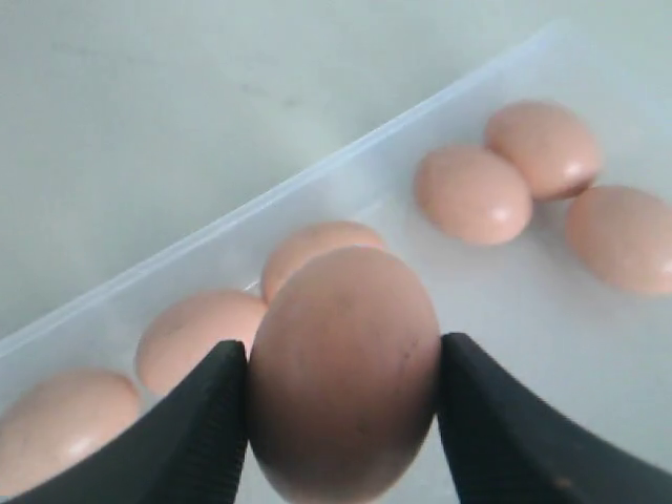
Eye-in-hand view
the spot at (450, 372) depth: 10.5 cm
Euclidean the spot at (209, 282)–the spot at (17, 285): 9.5 cm
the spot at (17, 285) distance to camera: 26.0 cm
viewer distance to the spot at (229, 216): 27.6 cm
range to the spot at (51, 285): 26.0 cm
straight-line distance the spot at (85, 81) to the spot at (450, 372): 29.6 cm
